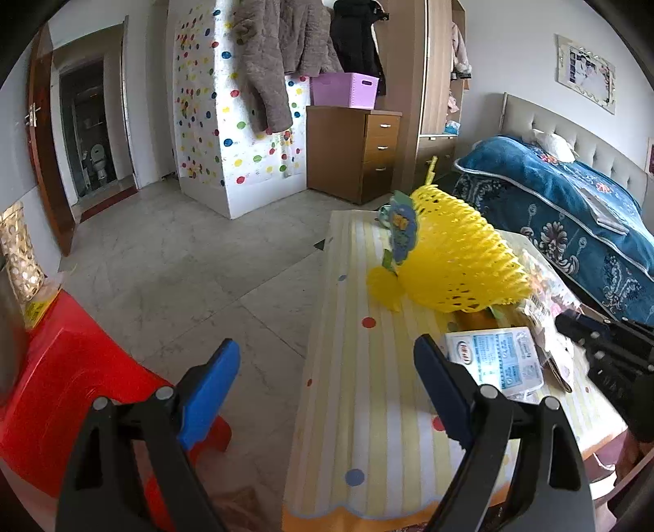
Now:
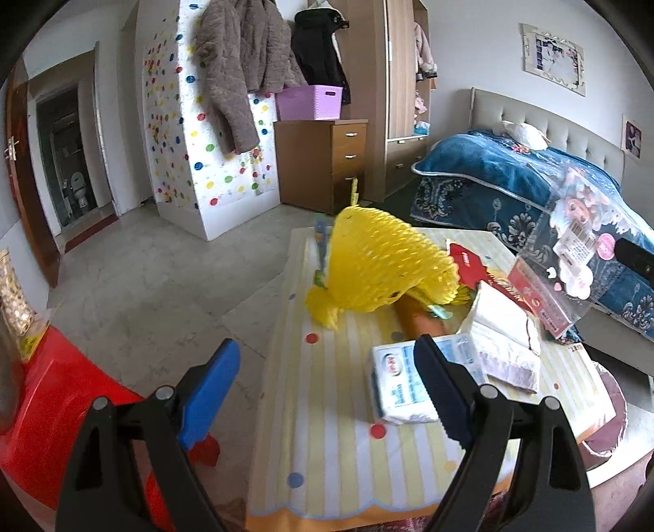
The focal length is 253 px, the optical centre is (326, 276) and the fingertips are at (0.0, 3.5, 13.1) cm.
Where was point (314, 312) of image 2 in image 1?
[378, 295]
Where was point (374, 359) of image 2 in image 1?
[447, 346]
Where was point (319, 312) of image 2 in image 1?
[383, 295]
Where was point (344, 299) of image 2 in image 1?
[416, 283]
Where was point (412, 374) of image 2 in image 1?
[480, 363]
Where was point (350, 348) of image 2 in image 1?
[409, 336]
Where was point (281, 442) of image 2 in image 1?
[337, 435]
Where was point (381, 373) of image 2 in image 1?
[455, 360]
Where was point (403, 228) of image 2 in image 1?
[481, 220]
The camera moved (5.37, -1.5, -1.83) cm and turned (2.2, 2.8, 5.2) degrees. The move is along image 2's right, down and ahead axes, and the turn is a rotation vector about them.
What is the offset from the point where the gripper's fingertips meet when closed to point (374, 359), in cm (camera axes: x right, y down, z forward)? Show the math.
Match in image 1: (447, 346)
Lens distortion: too large to triangulate
Estimated depth ≈ 20.1 cm
Right of the camera ≈ 4.0 cm
Down from the camera ≈ 6.9 cm
Offset = (right, down, depth) − fingertips = (4.0, 6.9, 20.1) − (0.0, 3.5, 13.1) = (4.0, 3.4, 7.0) cm
If I closed now, would that point be between the fingertips? no
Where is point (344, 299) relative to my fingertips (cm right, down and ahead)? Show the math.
Match in image 1: (416, 283)
Lens distortion: small
Corrected for the turn = (416, 283) rotated by (-2.2, -2.8, -5.2) degrees = (403, 285)
Shift in x = 403 − 344 = 59 px
Pixels from centre = 403 − 326 = 77 px
Depth = (focal length × move right − pixels from centre × move ahead) / shift = (253 × 5.37 − 77 × (-1.83)) / 59 = (1358.61 − (-140.91)) / 59 = 1499.52 / 59 = 25.4 cm
Right of the camera = (x − centre x) × depth / focal length = (344 − 326) × 25.4 / 253 = 1.8 cm
Down from the camera = (y − centre y) × depth / focal length = (299 − 276) × 25.4 / 253 = 2.3 cm
Offset = (right, down, depth) − fingertips = (1.8, 2.3, 25.4) − (0.0, 3.5, 13.1) = (1.8, -1.2, 12.3) cm
If I closed now, would that point be between the fingertips? no
